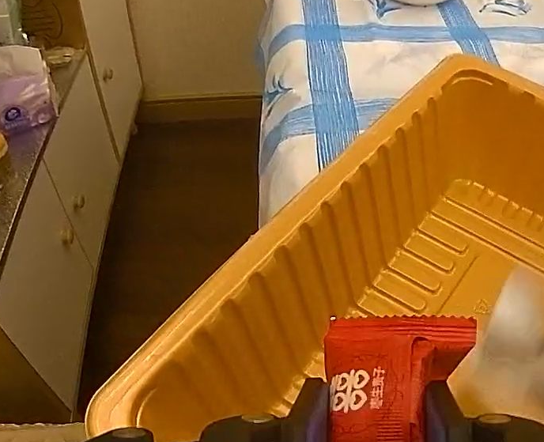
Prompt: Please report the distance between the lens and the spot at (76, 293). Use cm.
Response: 99.1 cm, roughly.

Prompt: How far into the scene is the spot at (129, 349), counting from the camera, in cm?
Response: 109.1 cm from the camera.

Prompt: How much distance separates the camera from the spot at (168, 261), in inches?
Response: Roughly 48.2 in from the viewpoint.

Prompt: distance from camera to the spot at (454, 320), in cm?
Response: Around 15.9 cm.

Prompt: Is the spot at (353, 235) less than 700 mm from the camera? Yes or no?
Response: Yes.

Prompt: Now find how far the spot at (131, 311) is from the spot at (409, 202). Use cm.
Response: The distance is about 93.6 cm.

